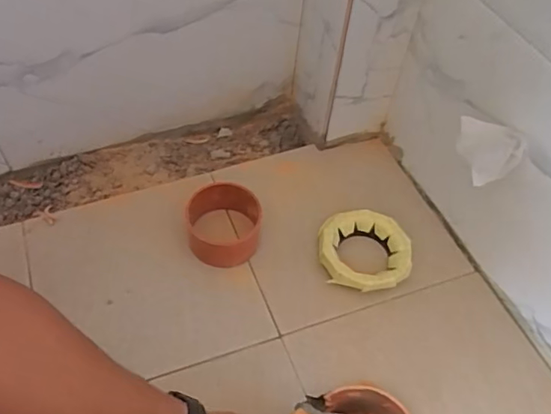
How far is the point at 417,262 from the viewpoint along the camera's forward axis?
739 millimetres

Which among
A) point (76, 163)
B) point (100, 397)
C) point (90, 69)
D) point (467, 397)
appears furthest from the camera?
point (76, 163)

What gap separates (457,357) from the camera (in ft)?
2.21

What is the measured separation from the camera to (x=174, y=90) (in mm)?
816

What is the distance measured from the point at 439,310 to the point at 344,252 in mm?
147

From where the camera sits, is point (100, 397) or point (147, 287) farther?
point (147, 287)

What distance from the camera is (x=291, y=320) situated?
0.69 m

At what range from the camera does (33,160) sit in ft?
2.60

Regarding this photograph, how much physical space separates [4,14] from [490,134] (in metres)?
0.59

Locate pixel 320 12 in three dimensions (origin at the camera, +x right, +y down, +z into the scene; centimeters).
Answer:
(6.1, -27.3, 74.9)

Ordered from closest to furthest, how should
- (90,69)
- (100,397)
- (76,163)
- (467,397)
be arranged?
(100,397) < (467,397) < (90,69) < (76,163)

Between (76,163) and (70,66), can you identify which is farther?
(76,163)

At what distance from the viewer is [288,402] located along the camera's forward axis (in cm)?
62.5

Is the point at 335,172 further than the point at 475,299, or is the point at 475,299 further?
the point at 335,172

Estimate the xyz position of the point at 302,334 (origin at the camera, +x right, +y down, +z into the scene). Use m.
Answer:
(0.034, 0.167, 0.678)

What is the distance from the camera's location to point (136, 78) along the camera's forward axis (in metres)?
0.76

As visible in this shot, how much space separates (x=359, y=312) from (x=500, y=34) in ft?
1.21

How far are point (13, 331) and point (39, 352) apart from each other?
0.03 meters

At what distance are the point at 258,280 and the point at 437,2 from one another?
1.395 ft

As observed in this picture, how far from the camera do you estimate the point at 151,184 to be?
2.734 ft

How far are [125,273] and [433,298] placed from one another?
1.379 ft

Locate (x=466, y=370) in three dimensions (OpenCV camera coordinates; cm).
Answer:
(23.6, 20.4, 66.5)

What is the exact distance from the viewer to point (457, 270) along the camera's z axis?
74.2cm
